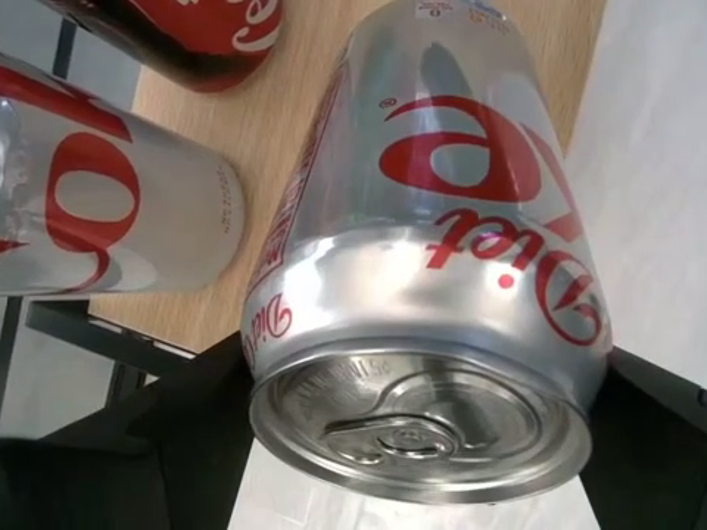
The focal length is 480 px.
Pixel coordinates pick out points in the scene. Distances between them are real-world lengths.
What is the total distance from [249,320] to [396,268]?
29 millimetres

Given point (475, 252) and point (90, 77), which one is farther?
point (90, 77)

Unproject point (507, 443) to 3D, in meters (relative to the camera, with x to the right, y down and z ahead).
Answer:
(0.026, 0.030, 0.081)

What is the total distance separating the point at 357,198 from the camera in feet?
0.249

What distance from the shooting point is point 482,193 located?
2.91 inches

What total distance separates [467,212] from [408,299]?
1.6 centimetres

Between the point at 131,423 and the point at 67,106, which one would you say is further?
the point at 67,106

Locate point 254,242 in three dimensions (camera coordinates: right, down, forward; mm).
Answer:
(-42, -9, 199)

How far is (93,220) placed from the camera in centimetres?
12.3

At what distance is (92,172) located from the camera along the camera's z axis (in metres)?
0.120

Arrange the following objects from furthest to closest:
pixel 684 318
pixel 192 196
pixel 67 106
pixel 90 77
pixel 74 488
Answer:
pixel 90 77 > pixel 684 318 > pixel 192 196 > pixel 67 106 > pixel 74 488

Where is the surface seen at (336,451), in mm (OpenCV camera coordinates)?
(-3, 35, 90)

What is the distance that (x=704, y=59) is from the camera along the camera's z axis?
11.17 inches

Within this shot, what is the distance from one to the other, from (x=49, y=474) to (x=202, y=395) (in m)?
0.032

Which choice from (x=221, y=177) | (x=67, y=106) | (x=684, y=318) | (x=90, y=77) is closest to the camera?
(x=67, y=106)

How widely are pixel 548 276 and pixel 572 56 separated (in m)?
0.130

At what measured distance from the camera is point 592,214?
0.299 meters

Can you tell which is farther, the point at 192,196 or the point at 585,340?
the point at 192,196

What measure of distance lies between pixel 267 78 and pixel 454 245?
16.1cm

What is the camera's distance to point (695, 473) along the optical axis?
0.062m

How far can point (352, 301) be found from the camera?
0.068m

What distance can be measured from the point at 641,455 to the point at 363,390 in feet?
0.142

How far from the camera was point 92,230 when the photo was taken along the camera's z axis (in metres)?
0.124
